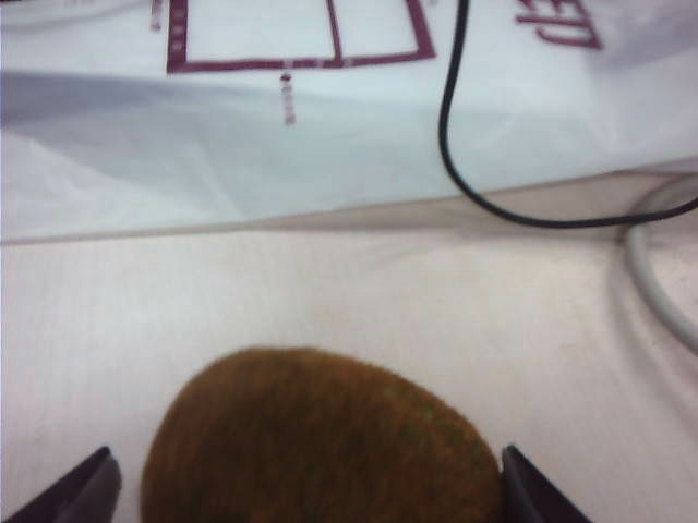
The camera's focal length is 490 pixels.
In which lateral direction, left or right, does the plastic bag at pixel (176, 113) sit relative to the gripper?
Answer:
left
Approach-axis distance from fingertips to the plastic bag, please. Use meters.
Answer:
0.106 m
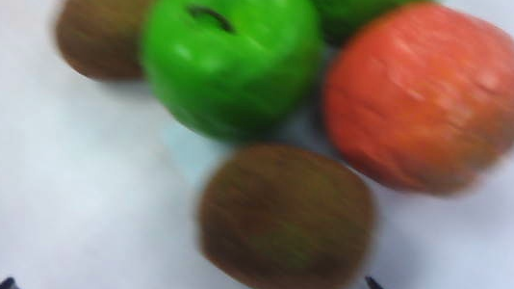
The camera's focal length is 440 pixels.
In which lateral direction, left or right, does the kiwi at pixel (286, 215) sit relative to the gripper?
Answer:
right
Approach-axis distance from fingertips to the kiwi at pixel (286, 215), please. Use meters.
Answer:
0.049 m
